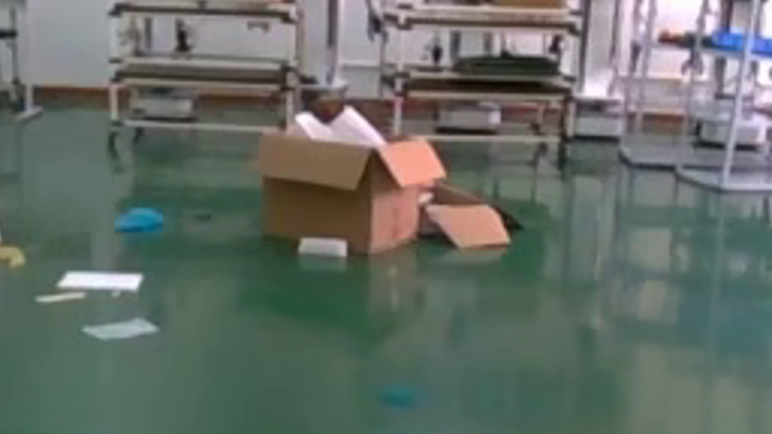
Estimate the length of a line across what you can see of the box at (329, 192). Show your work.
Actual size ≈ 59.8 cm
Opposite edges: (262, 190), (422, 197)
Size in pixels = √((422 - 262)² + (197 - 190)²) = 160 px
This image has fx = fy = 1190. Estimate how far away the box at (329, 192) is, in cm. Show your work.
Depth = focal length · actual size / size in pixels = 1190 · 59.8 / 160 = 444.8 cm
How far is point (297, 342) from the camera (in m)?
3.677
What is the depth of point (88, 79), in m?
7.031
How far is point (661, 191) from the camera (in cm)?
604.3
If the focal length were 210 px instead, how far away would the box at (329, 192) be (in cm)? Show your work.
Depth = focal length · actual size / size in pixels = 210 · 59.8 / 160 = 78.5 cm
